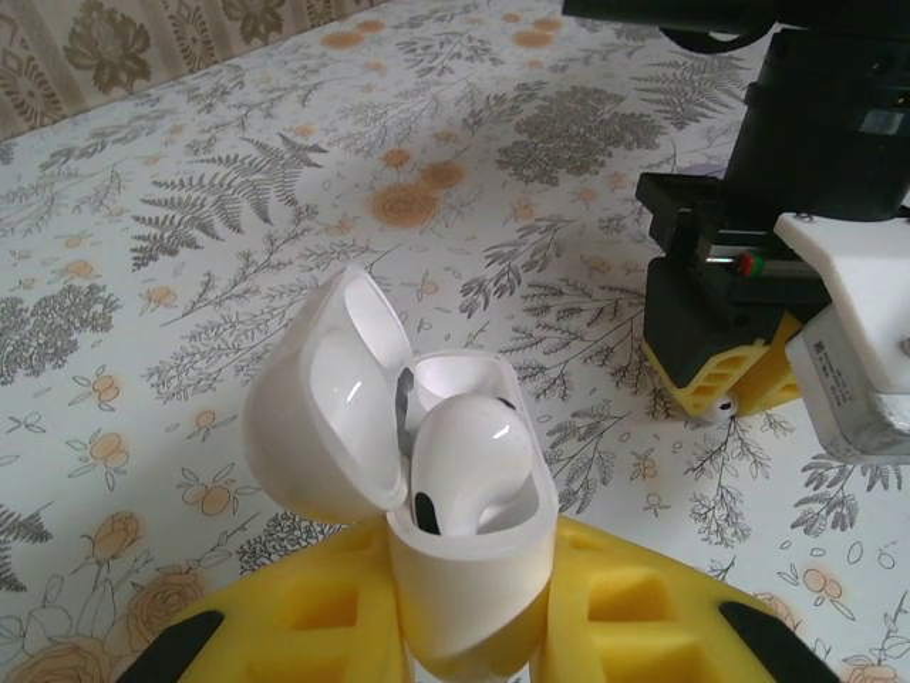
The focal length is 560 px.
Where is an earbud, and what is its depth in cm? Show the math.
Location: (472, 456)
Edge pixels: (411, 465), (531, 465)
Span in the image = 531 - 411 = 120 px
True span ≈ 1.5 cm
Distance from the camera = focal length × true span / span in the image = 560 × 1.5 / 120 = 7.0 cm
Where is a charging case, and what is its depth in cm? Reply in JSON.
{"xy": [339, 397], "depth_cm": 6.8}
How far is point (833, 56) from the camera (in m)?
0.158
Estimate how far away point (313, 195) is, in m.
0.364
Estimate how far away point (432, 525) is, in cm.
6.6
